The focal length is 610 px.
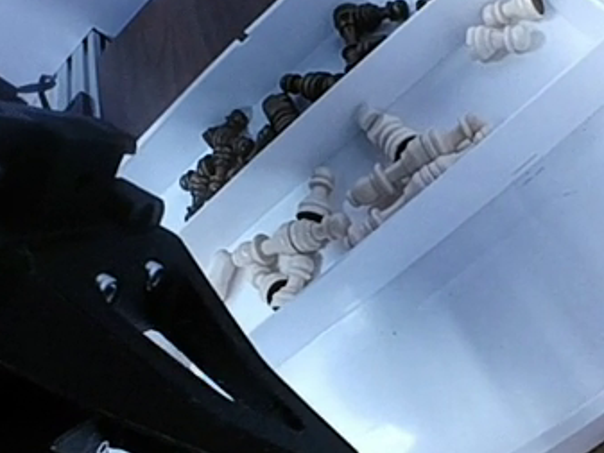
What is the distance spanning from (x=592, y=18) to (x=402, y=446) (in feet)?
0.593

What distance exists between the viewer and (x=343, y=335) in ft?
0.838

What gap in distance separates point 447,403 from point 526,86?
0.135 metres

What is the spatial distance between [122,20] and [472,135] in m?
0.501

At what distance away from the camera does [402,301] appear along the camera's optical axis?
24.3 centimetres

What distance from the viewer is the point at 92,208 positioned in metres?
0.141

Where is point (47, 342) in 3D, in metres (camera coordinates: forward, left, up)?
(0.102, 0.046, -0.021)

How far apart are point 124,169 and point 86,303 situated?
276mm

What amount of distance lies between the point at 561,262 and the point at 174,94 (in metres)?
0.320

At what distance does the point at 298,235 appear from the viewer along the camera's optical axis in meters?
0.276

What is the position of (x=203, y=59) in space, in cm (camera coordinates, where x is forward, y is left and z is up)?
(43.3, 7.4, 12.2)

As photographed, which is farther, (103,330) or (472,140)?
(472,140)

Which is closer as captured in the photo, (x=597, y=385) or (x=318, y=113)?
(x=597, y=385)

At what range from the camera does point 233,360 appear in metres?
0.137

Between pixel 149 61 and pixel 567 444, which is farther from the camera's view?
pixel 149 61

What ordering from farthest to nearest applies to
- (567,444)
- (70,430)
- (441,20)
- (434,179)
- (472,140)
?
1. (441,20)
2. (472,140)
3. (434,179)
4. (567,444)
5. (70,430)

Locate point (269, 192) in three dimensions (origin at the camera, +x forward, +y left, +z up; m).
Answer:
(0.301, 0.016, 0.017)

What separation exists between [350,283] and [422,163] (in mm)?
57

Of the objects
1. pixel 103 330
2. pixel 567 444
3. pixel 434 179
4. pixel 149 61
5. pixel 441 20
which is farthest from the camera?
pixel 149 61

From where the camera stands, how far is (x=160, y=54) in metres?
0.486

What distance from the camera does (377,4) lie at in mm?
325

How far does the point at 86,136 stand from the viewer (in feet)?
0.425

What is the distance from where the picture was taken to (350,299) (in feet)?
0.822
